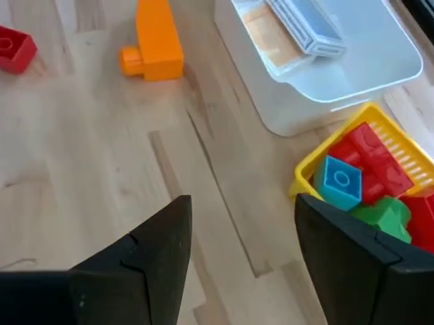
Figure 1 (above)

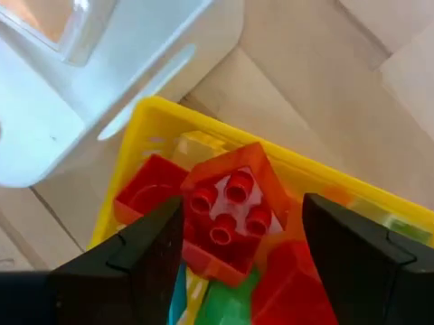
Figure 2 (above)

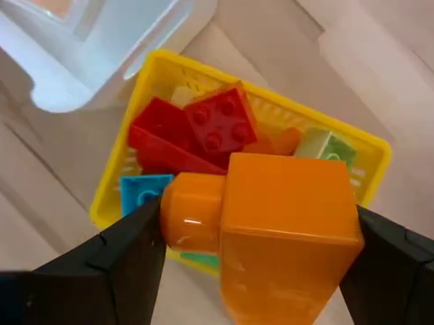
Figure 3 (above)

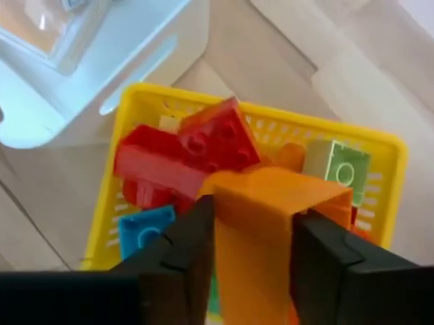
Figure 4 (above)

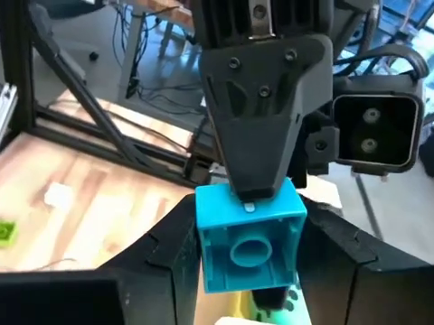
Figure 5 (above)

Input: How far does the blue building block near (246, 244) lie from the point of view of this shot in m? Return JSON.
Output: {"answer_m": 0.092}
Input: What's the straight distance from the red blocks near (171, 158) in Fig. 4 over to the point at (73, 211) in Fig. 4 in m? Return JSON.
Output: {"answer_m": 0.119}
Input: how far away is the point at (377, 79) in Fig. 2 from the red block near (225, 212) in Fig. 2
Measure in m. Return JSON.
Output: {"answer_m": 0.115}
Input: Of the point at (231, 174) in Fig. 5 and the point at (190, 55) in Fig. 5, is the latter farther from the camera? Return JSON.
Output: {"answer": true}
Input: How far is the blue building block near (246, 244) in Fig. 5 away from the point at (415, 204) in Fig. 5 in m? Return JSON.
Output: {"answer_m": 3.043}
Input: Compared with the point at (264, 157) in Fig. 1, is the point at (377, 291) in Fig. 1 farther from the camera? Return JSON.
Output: {"answer": false}
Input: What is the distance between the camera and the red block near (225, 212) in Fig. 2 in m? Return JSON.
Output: {"answer_m": 0.112}
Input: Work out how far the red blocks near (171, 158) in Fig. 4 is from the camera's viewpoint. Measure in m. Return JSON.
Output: {"answer_m": 0.142}
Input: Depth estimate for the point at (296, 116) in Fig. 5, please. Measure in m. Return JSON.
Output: {"answer_m": 0.114}
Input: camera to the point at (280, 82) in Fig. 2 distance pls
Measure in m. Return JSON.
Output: {"answer_m": 0.168}
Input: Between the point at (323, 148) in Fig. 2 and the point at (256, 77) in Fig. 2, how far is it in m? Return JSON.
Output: {"answer_m": 0.056}
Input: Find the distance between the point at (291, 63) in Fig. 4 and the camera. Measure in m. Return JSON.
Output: {"answer_m": 0.210}
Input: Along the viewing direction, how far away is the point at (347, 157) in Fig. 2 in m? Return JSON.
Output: {"answer_m": 0.166}
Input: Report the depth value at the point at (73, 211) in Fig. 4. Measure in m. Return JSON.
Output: {"answer_m": 0.217}
